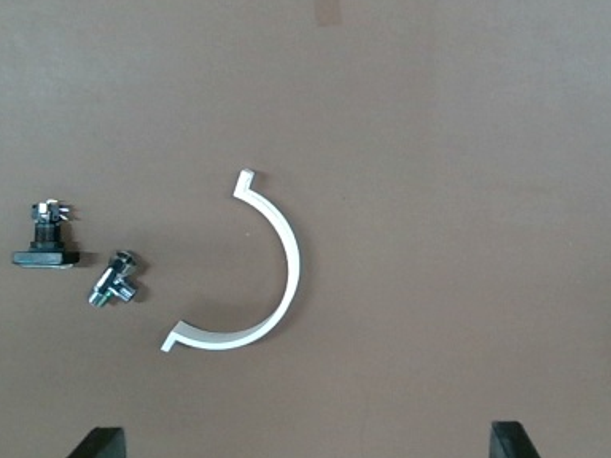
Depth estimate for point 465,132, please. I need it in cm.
Approximately 55.6 cm.
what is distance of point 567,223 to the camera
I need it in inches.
Roughly 22.0 in from the viewpoint.
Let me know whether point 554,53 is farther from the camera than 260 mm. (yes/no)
yes
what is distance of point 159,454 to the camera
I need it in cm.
Looks like 65.1 cm.
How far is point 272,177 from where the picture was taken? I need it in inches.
Looks like 23.1 in.
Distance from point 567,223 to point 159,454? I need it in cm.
Approximately 46.7 cm.
